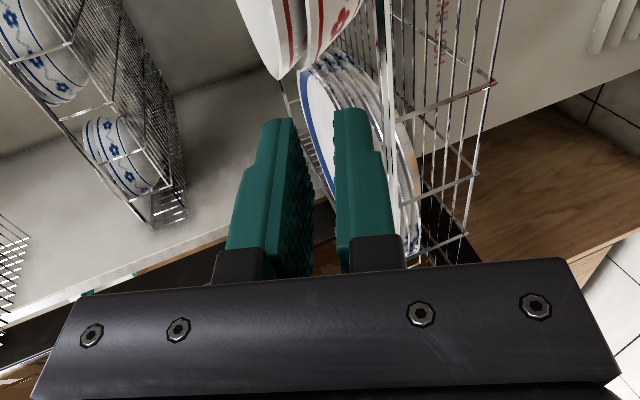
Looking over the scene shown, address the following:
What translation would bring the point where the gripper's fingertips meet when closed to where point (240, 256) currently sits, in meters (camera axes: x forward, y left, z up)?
(-0.048, 0.019, -0.028)

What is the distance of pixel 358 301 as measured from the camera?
0.211 ft

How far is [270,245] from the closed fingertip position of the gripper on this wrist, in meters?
0.054

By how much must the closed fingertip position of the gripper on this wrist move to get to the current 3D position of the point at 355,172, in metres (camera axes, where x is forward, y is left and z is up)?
(-0.036, -0.008, -0.008)

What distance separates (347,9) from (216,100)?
22.91 inches

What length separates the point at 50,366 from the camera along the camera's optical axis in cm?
6.7

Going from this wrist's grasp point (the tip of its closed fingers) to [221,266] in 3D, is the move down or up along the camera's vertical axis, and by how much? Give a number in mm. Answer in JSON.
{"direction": "down", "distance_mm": 30}

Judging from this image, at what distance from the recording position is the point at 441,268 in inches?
2.59

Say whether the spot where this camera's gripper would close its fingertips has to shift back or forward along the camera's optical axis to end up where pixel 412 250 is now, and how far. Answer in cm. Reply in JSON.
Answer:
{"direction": "forward", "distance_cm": 18.2}

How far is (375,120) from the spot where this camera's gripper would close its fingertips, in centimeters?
12.1

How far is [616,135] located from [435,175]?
1.072ft

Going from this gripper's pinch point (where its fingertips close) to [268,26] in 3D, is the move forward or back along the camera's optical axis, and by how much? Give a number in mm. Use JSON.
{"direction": "forward", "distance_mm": 116}

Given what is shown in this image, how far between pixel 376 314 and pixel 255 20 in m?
0.244

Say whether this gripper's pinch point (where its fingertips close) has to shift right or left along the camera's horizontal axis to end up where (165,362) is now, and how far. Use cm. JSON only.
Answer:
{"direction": "left", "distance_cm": 2.8}

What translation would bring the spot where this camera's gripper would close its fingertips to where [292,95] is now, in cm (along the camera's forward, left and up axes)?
(53.1, 5.1, 17.3)

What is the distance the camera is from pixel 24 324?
43.8cm

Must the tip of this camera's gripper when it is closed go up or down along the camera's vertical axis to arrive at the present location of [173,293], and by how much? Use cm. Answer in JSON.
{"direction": "down", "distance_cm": 3.4}

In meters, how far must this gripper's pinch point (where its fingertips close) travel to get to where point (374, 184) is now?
0.043

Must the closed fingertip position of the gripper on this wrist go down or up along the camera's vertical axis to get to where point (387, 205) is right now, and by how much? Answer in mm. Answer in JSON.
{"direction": "down", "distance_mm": 17}

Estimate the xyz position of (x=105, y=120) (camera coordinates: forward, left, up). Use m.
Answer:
(0.450, 0.263, 0.097)
